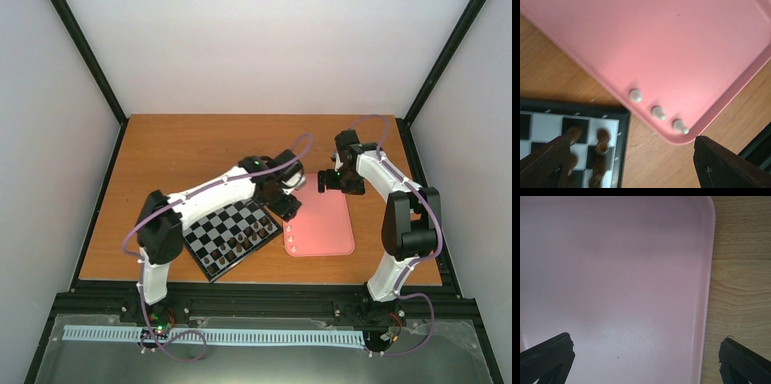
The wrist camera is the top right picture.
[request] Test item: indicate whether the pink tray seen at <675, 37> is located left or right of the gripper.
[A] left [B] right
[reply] [B]
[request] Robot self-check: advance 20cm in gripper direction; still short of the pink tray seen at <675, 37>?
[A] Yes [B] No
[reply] [B]
